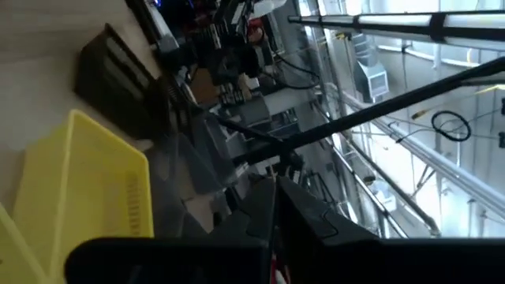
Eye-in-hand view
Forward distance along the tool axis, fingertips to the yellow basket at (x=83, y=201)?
~5.3 in
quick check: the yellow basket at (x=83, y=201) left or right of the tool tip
left
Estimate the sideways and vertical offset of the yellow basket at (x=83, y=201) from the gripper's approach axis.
left by 7.5 in and down by 3.6 in
